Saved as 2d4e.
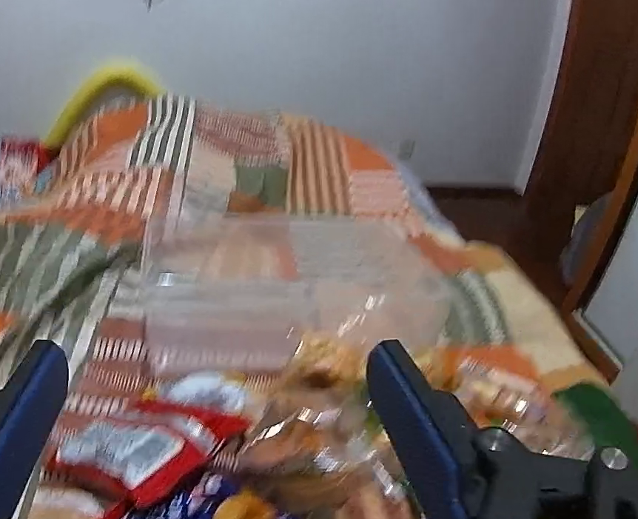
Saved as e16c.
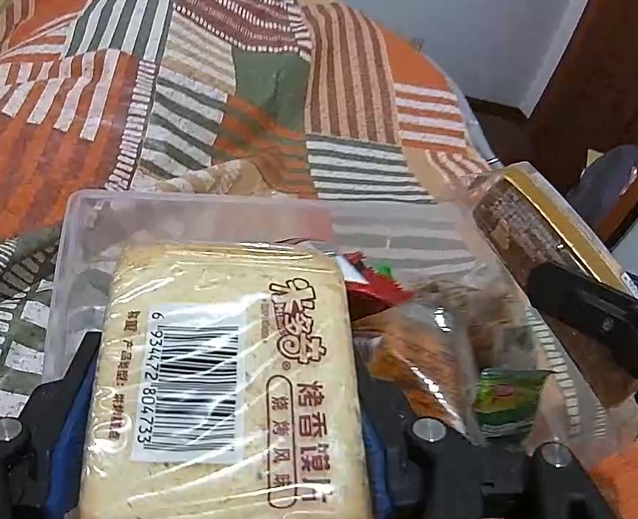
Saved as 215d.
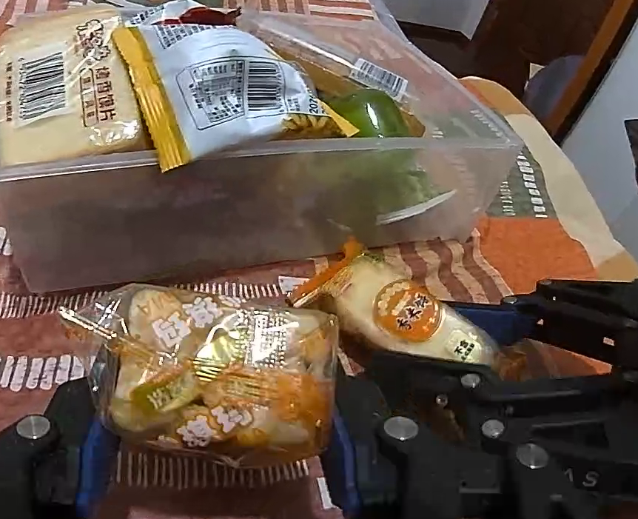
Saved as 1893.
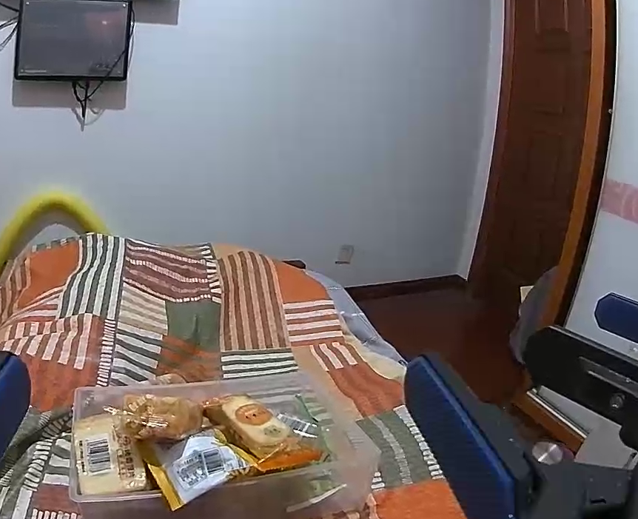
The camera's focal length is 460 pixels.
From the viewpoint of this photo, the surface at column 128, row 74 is 1420mm away.
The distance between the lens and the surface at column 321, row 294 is 916mm.
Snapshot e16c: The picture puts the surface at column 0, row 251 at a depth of 176mm.
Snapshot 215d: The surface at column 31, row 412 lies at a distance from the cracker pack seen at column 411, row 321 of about 156mm.
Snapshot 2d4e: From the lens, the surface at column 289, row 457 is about 220mm away.
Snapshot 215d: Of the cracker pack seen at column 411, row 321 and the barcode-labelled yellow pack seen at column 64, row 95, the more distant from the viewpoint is the cracker pack.
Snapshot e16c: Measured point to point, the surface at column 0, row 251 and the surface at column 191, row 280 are 142mm apart.
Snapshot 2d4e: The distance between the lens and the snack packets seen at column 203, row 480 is 212mm.
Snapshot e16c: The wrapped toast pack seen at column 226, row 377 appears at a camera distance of 88mm.
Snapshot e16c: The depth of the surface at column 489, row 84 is 2046mm.
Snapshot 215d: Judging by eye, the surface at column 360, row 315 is 194mm from the camera.
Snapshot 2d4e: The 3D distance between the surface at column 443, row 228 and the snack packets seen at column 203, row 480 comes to 746mm.
